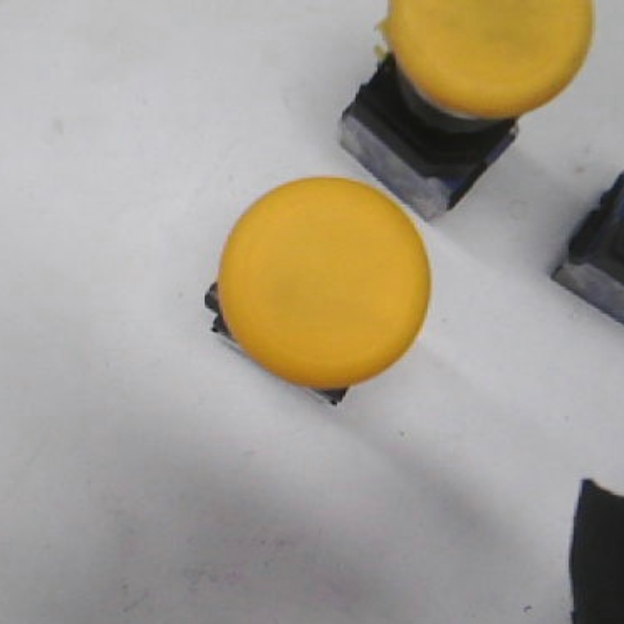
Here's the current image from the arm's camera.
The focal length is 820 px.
Depth of the yellow button near (324, 277) from the viewer?
145 millimetres.
Determine whether the yellow button near (324, 277) is wider than 70 millimetres. (Y/N)
N.
